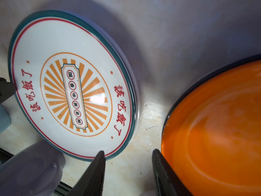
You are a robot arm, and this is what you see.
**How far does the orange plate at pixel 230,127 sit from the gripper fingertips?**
9.9 cm

